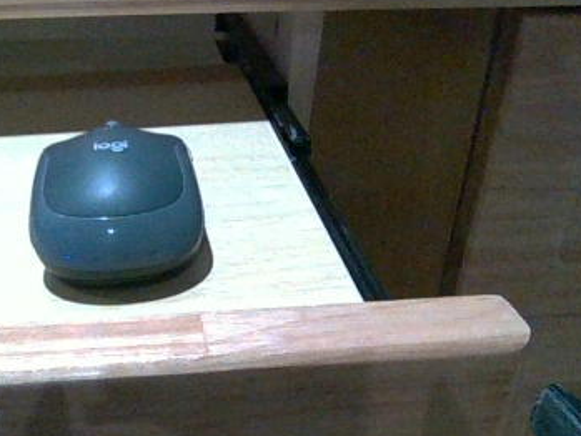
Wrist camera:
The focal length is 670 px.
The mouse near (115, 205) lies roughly 12 centimetres from the fingertips.
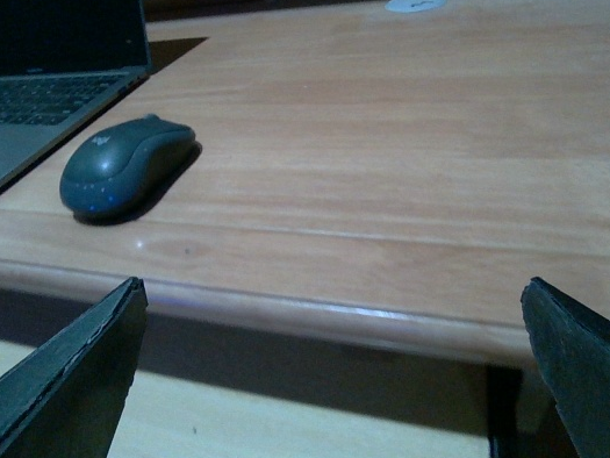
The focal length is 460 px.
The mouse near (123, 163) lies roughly 20 centimetres from the fingertips.
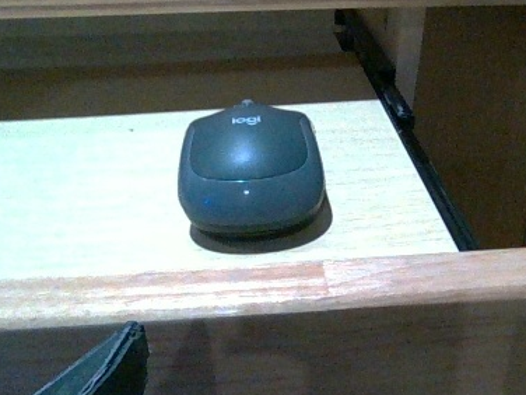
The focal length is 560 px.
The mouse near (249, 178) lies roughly 12 centimetres from the fingertips.
